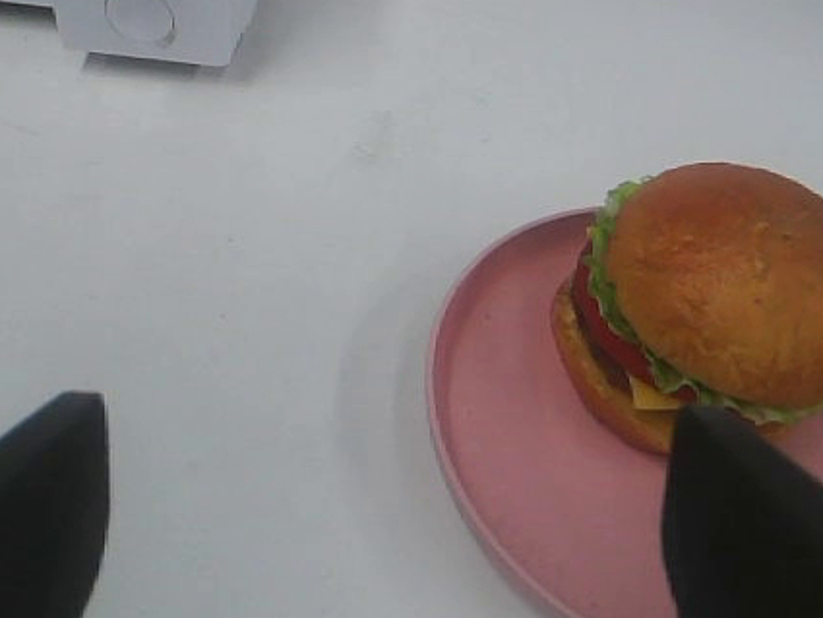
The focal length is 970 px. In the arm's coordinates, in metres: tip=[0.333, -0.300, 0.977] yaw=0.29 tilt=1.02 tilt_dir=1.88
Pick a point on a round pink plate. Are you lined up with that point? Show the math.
Round pink plate: at (535, 446)
Where the gripper would land if it went straight down: below the image
Offset right in the image ≈ 0.052 m
Offset up in the image ≈ 0.113 m
Image right, in the arm's axes = (cos(yaw), sin(yaw)) = (cos(0.29), sin(0.29)) = (0.958, 0.286)
Image up, in the arm's axes = (-sin(yaw), cos(yaw)) = (-0.286, 0.958)
Move = offset right * image right + offset up * image up = 0.052 * (0.958, 0.286) + 0.113 * (-0.286, 0.958) = (0.017, 0.123) m
Target = tip + move = (0.333, -0.300) + (0.017, 0.123) = (0.350, -0.177) m
Length of the move = sqrt(0.017^2 + 0.123^2) = 0.124 m
Lined up (within 0.02 m)? 0.124 >= 0.02, so no
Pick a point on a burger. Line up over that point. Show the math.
Burger: at (719, 305)
Where the gripper would land if it went straight down: below the image
Offset right in the image ≈ 0.111 m
Offset up in the image ≈ 0.133 m
Image right, in the arm's axes = (cos(yaw), sin(yaw)) = (cos(0.29), sin(0.29)) = (0.958, 0.286)
Image up, in the arm's axes = (-sin(yaw), cos(yaw)) = (-0.286, 0.958)
Move = offset right * image right + offset up * image up = 0.111 * (0.958, 0.286) + 0.133 * (-0.286, 0.958) = (0.068, 0.159) m
Target = tip + move = (0.333, -0.300) + (0.068, 0.159) = (0.401, -0.141) m
Length of the move = sqrt(0.068^2 + 0.159^2) = 0.173 m
Lined up to begin with (within 0.02 m)? 0.173 >= 0.02, so no
